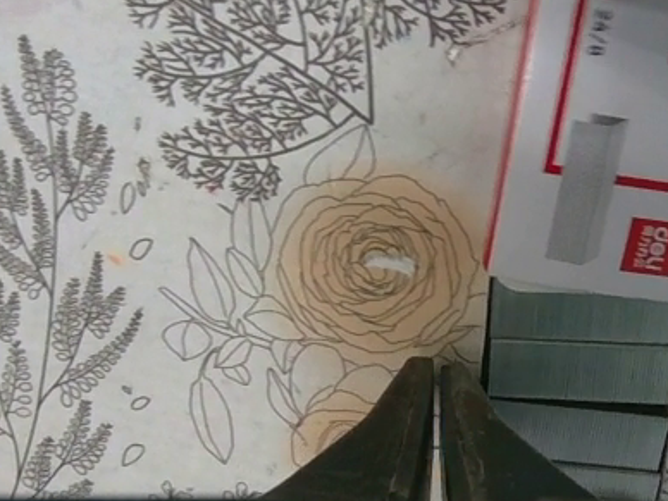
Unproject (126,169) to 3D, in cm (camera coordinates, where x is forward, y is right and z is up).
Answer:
(14.8, -3.8, 1.5)

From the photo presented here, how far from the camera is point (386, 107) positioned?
0.448ft

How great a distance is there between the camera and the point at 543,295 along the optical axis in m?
0.14

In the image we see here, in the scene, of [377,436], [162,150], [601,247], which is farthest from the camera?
[162,150]

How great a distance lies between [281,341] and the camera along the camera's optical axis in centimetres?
15.4

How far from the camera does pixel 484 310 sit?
0.14 m

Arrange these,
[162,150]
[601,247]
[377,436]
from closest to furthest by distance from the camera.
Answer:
[377,436]
[601,247]
[162,150]

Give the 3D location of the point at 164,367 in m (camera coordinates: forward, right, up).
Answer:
(0.160, -0.034, -0.024)

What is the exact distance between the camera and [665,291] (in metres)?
0.13

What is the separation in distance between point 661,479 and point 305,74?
11.0 cm

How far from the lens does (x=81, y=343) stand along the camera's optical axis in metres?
0.16

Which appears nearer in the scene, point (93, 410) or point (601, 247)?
point (601, 247)

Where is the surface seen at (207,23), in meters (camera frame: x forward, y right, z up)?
(0.138, -0.022, 0.040)

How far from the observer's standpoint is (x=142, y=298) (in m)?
0.16

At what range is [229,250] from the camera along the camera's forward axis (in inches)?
5.90

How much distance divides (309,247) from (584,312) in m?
0.05

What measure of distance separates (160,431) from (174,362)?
0.02m

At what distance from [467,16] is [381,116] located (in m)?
0.02

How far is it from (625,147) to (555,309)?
3.4cm

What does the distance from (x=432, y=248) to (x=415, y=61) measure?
0.04 metres

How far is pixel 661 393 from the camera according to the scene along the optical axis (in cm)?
13.9

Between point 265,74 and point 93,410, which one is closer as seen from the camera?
point 265,74

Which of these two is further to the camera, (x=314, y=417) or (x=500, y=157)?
(x=314, y=417)
